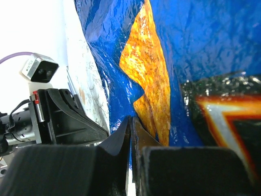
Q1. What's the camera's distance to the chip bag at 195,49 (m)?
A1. That's 0.078 metres.

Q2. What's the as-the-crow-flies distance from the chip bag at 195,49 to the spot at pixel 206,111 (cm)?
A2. Looks like 3.1 centimetres.

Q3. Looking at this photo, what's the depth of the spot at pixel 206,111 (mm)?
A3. I'd say 78 millimetres.

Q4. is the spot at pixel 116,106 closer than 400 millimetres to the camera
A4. yes

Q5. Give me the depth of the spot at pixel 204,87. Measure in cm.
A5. The depth is 7.8 centimetres.

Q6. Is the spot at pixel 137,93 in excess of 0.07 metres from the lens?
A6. yes

